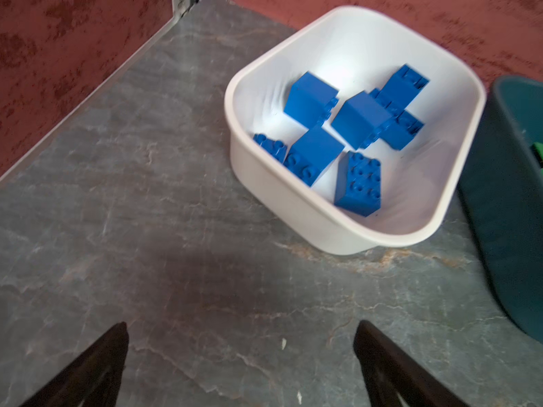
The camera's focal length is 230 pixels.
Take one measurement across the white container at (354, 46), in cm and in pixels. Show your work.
Real size ≈ 16.5 cm
Edges: (241, 70), (453, 189)
Apparent size = sqrt((453 - 241)^2 + (189 - 70)^2) = 243 px
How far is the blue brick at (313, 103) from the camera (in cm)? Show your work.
Real size ≈ 4.5 cm
Edges: (290, 89), (330, 114)
Apparent size = sqrt((330 - 290)^2 + (114 - 89)^2) = 47 px
Distance = focal length * real size / apparent size = 230 * 4.5 / 47 = 22.0 cm
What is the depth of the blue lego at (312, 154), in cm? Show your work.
Real size ≈ 3.1 cm
Edges: (297, 140), (326, 166)
Apparent size = sqrt((326 - 297)^2 + (166 - 140)^2) = 39 px
Distance = focal length * real size / apparent size = 230 * 3.1 / 39 = 18.3 cm
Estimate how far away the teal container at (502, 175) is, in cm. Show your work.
Real size ≈ 22.0 cm
Edges: (515, 76), (515, 322)
Apparent size = 322 - 76 = 246 px
Distance = focal length * real size / apparent size = 230 * 22.0 / 246 = 20.6 cm
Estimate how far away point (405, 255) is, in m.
0.201
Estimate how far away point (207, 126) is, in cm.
23.1
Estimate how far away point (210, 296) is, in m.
0.164
